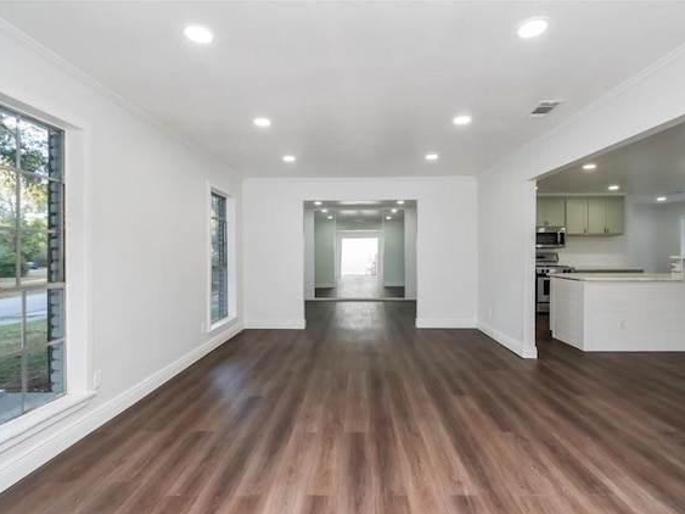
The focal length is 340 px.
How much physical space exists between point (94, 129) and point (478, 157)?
163 inches

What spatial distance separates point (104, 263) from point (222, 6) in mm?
2062

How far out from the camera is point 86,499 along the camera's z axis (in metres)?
1.88

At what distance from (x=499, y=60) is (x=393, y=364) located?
10.3 ft

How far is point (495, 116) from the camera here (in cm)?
305

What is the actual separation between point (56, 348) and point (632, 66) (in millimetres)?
4411

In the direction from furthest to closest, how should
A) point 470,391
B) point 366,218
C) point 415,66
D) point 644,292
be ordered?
point 366,218
point 644,292
point 470,391
point 415,66

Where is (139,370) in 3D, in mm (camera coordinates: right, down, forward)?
(-1825, 1025, 3127)

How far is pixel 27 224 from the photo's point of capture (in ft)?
7.55

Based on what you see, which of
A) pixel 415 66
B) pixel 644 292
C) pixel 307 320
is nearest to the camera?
pixel 415 66

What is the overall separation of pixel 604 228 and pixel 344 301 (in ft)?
20.1

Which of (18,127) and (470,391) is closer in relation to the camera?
(18,127)

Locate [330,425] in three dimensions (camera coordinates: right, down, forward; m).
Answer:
(-0.09, 1.28, 2.58)

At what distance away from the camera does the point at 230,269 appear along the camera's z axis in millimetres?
5496

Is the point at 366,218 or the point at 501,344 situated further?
the point at 366,218

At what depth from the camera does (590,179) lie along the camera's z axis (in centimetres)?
565

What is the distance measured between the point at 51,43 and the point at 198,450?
8.83 feet

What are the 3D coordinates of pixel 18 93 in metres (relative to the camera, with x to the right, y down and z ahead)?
(-1.89, -0.96, 2.06)

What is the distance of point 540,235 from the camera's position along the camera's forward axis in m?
6.99

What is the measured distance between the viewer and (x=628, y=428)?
8.01 feet

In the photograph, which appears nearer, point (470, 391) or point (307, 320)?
point (470, 391)

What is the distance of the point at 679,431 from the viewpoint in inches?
93.2

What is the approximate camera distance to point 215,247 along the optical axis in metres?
5.20
